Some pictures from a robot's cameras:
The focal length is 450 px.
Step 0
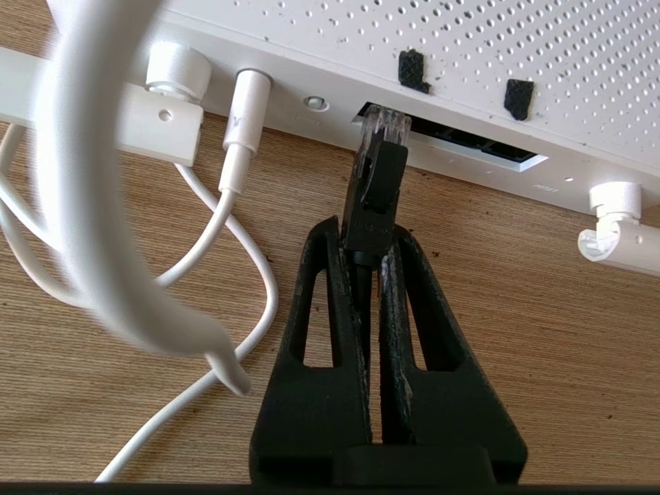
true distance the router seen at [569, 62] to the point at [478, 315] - 8.0 cm
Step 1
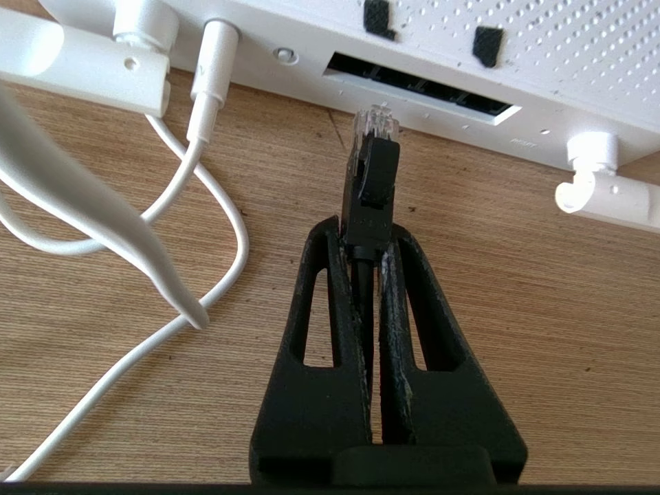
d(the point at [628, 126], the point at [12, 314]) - 17.9 cm
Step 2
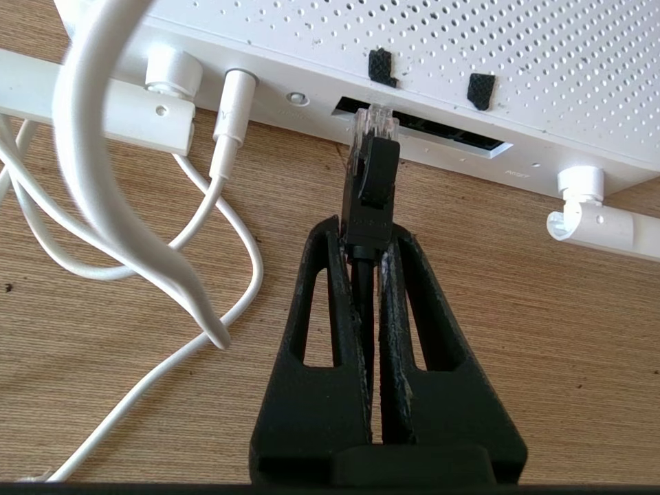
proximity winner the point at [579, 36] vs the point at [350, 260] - The point at [350, 260]
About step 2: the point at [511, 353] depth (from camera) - 15.9 cm
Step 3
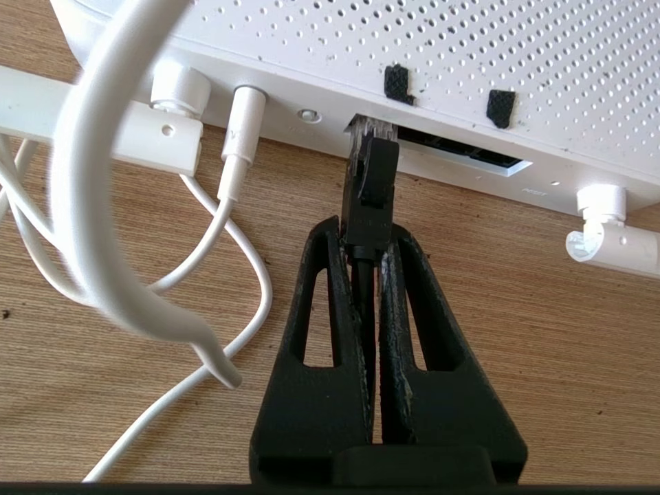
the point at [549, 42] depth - 13.6 cm
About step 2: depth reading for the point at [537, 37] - 14.2 cm
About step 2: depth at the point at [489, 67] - 13.5 cm
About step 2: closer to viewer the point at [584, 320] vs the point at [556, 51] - The point at [556, 51]
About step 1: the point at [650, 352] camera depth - 16.5 cm
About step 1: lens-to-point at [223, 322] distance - 12.1 cm
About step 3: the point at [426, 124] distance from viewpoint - 12.5 cm
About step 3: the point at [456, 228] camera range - 15.7 cm
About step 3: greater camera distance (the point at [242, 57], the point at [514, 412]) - The point at [514, 412]
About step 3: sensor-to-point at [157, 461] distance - 11.4 cm
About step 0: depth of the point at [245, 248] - 12.3 cm
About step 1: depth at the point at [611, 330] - 16.1 cm
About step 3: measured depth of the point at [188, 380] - 11.9 cm
